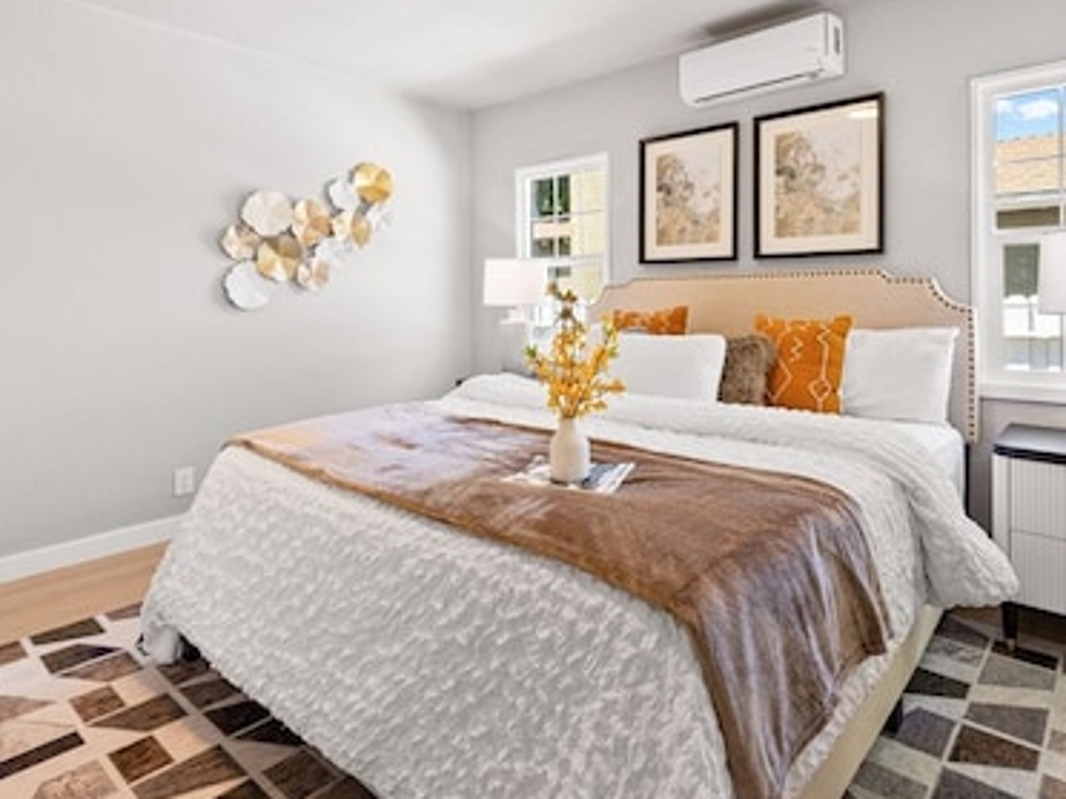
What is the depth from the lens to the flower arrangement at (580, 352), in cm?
177.8
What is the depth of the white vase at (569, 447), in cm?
178.6
